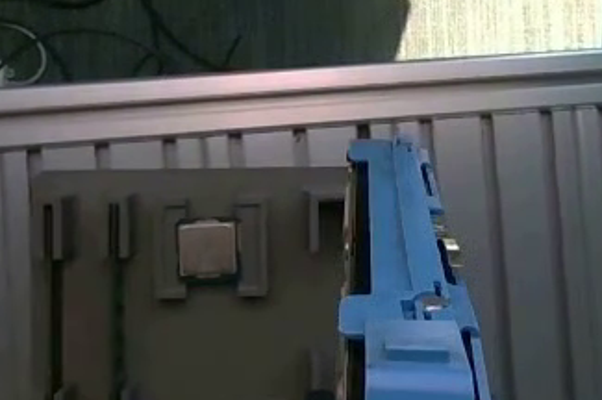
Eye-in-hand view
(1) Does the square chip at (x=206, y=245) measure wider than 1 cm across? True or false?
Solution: true
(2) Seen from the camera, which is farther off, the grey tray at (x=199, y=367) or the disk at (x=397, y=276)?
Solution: the grey tray
